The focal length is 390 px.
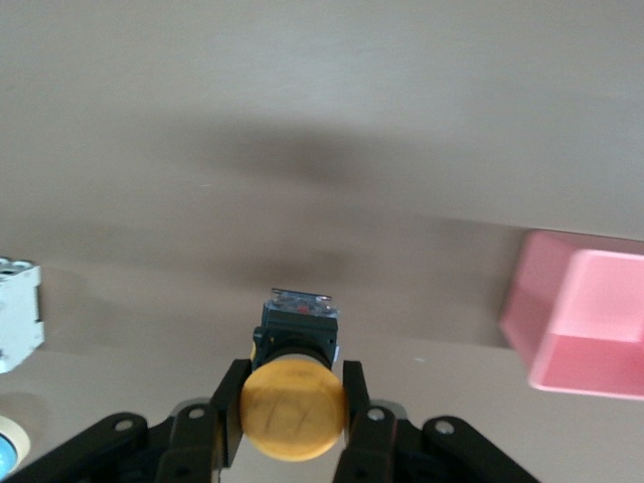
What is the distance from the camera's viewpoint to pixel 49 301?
12.58 inches

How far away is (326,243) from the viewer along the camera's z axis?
1.019 feet

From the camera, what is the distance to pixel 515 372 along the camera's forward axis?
357mm

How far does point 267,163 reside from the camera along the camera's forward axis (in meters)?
0.289

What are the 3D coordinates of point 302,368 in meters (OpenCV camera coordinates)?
(-0.008, 0.043, 0.134)

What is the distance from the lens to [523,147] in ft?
0.956

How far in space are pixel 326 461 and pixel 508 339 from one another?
8.37 inches

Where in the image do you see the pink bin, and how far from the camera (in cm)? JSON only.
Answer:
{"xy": [584, 322], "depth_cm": 33.9}

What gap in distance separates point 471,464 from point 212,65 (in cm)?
27.1

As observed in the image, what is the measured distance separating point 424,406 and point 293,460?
265 millimetres

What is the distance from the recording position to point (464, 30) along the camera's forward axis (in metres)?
0.265

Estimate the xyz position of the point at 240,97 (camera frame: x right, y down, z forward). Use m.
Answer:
(-0.059, -0.103, 0.274)

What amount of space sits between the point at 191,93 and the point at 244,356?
219mm

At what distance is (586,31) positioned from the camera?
0.267 meters

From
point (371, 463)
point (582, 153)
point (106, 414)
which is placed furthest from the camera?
point (106, 414)

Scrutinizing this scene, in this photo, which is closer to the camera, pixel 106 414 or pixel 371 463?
pixel 371 463

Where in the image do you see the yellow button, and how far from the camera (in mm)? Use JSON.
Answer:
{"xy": [294, 413], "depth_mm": 132}

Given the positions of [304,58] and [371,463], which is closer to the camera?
[371,463]

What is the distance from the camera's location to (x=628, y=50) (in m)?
0.272
